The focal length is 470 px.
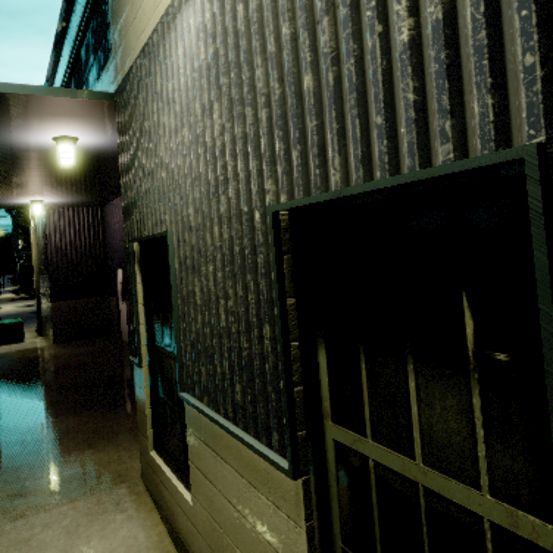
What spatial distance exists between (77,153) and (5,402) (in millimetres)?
5582

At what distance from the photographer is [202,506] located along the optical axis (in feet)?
14.1

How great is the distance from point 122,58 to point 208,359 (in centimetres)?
389

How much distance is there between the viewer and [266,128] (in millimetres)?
2683

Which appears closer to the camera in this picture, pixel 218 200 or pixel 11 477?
pixel 218 200

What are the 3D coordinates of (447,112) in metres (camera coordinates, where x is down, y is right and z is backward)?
(-0.58, 0.60, -1.59)

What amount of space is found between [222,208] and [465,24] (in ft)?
7.00

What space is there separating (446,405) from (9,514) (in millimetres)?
5747

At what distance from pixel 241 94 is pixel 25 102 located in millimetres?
4240

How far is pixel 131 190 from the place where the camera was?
5.60 m

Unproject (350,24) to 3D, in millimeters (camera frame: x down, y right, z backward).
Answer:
(-1113, 327, -1963)

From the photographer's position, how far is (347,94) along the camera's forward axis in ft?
6.68

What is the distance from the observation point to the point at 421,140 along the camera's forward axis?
5.62ft

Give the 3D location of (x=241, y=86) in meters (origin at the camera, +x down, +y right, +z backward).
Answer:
(-1.22, -0.22, -2.90)

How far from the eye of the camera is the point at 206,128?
345cm

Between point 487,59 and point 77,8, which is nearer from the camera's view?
point 487,59

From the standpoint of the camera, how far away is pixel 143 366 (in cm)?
580

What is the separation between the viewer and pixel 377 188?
1873 millimetres

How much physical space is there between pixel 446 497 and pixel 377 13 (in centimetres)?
201

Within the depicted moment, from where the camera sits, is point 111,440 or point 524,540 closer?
point 524,540

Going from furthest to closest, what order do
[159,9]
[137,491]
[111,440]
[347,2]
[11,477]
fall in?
[111,440]
[11,477]
[137,491]
[159,9]
[347,2]

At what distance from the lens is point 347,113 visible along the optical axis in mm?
2051

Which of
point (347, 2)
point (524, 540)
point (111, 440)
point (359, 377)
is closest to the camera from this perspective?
point (524, 540)
